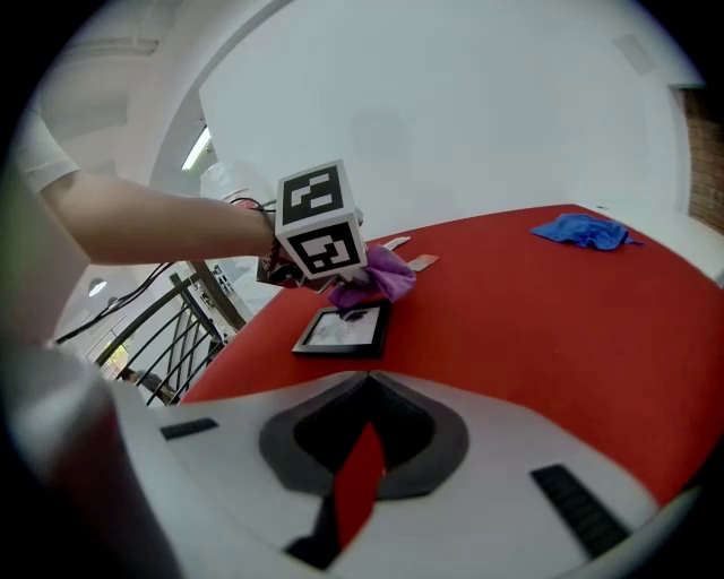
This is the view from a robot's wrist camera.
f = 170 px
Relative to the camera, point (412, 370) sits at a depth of 183 mm.
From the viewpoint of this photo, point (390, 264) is 269 mm away.
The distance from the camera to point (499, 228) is 415 mm.
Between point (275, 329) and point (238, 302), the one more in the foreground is point (275, 329).
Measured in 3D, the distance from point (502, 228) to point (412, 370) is 495 mm.
